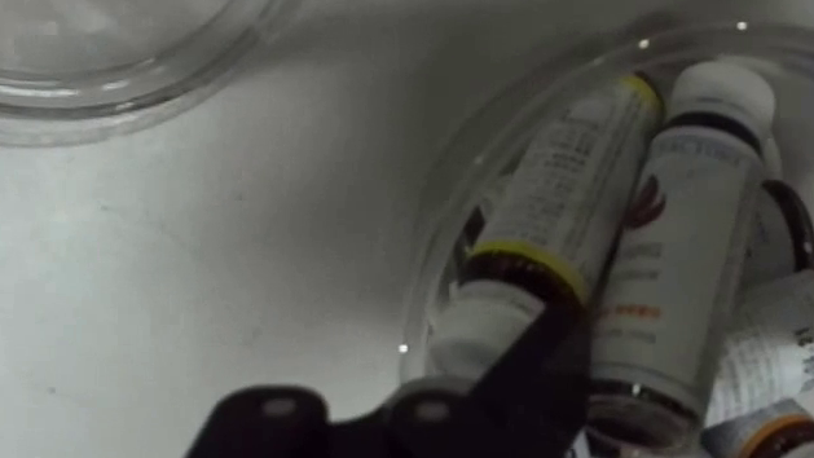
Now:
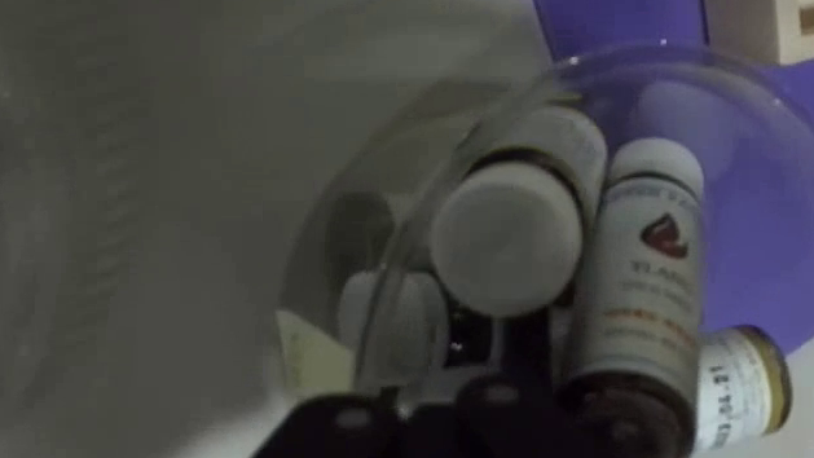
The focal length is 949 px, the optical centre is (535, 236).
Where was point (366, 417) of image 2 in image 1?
on the gripper
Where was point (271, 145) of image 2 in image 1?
out of view
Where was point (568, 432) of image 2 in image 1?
on the gripper
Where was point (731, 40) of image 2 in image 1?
out of view
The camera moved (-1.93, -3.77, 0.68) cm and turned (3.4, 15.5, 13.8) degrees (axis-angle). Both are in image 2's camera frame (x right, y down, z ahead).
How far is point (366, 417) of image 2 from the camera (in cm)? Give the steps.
Same point in image 1: it moves with the camera, so can't triangulate
Depth ≈ 11.6 cm
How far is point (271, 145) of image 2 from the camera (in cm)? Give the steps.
Same point in image 1: out of view, so can't triangulate
Depth ≈ 20.1 cm
